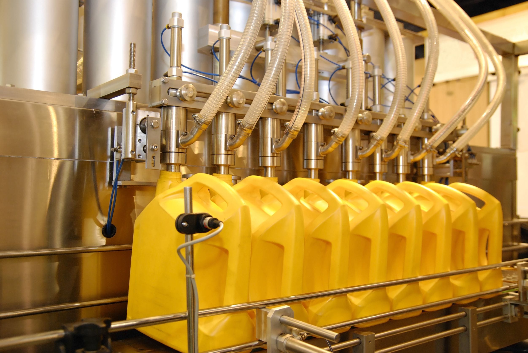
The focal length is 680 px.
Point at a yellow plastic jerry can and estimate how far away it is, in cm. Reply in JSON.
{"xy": [323, 249], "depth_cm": 132.3}
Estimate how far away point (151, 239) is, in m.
1.206
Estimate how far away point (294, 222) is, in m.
1.191
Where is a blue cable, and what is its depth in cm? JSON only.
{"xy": [113, 198], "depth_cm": 130.2}
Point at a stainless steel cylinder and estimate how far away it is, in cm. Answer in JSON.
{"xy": [176, 44], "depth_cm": 134.0}
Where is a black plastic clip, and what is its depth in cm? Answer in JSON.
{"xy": [196, 223], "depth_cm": 103.6}
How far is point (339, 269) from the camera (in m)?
1.275
